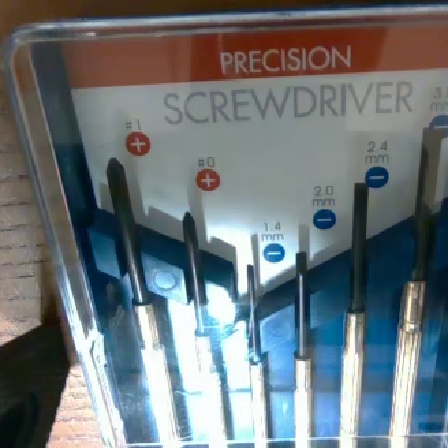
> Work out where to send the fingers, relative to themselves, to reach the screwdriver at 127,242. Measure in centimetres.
2.6 centimeters left; 3.0 centimeters up; 0.2 centimeters back.
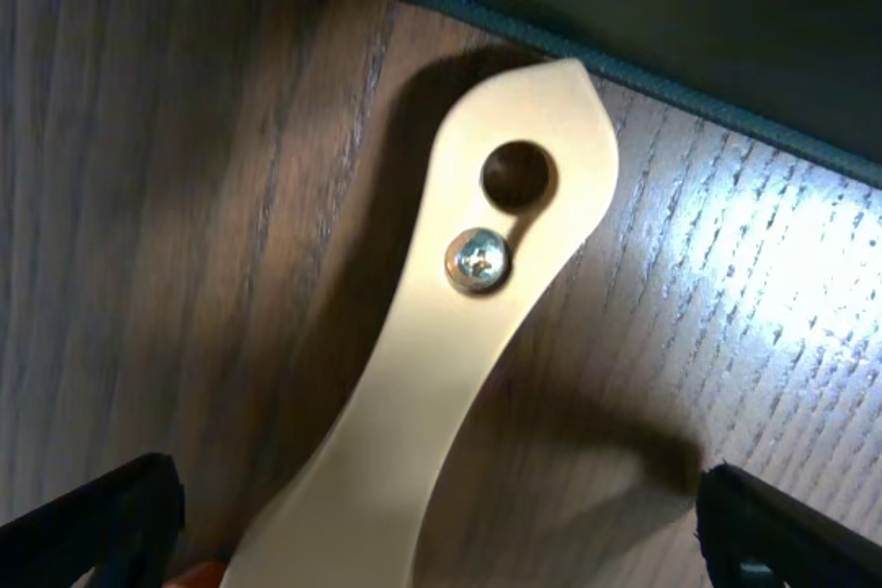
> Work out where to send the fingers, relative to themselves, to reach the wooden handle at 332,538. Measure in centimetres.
1.9 centimeters left; 1.1 centimeters down; 0.3 centimeters back.
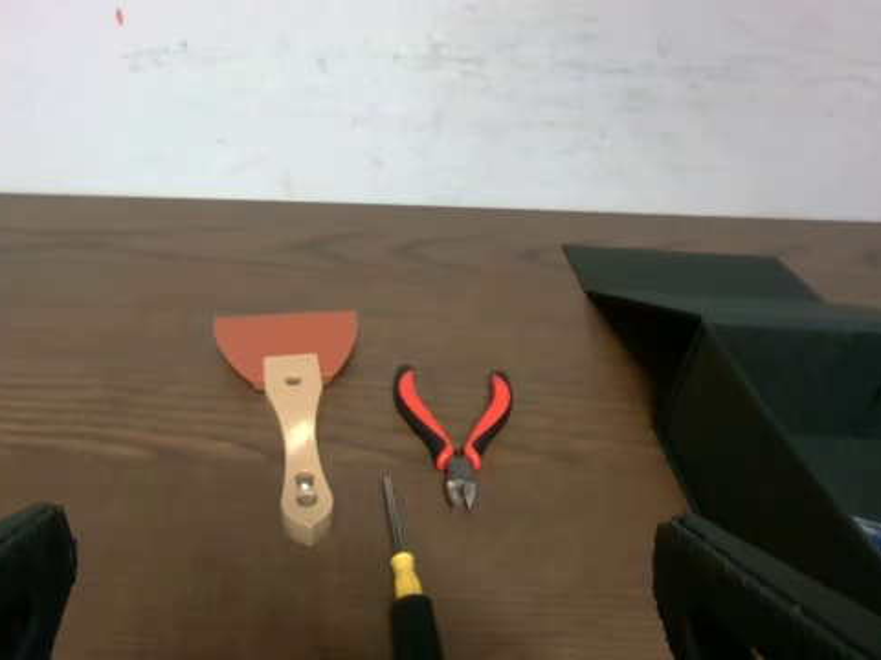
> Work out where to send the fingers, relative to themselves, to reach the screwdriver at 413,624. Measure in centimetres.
1.9 centimeters right; 13.9 centimeters down; 9.2 centimeters forward.
